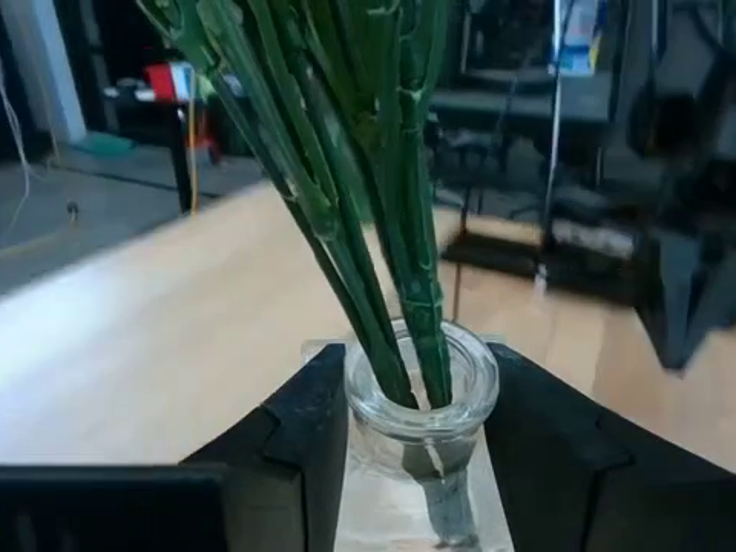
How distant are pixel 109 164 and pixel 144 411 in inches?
155.11

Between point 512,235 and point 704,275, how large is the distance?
40.6 centimetres

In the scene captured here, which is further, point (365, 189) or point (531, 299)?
point (531, 299)

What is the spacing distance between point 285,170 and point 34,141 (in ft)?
14.375

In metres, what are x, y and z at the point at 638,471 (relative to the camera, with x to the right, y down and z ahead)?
(0.030, 0.022, 0.056)

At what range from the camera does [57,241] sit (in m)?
2.729

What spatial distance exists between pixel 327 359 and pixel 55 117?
14.531ft

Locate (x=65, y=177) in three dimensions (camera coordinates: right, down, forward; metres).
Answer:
(-2.240, -0.732, 3.589)

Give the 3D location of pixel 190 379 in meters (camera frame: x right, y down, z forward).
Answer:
(-0.162, 0.095, 0.447)

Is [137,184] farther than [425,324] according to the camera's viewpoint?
Yes

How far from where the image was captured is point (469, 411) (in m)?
0.096

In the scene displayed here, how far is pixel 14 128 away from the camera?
3.363 meters

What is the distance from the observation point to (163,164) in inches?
148.62

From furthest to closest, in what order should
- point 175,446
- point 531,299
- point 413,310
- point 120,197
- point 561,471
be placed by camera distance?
point 120,197
point 531,299
point 175,446
point 413,310
point 561,471

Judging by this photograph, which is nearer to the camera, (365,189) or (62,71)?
(365,189)

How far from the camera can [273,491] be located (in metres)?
0.051

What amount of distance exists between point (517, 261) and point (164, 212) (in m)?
2.844

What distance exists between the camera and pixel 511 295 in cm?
58.3

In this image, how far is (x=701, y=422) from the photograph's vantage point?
406 mm

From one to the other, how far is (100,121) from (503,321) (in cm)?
417.0

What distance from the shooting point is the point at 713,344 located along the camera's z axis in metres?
0.499

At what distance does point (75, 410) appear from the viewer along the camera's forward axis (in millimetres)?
408

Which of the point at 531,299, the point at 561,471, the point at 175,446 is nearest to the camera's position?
the point at 561,471
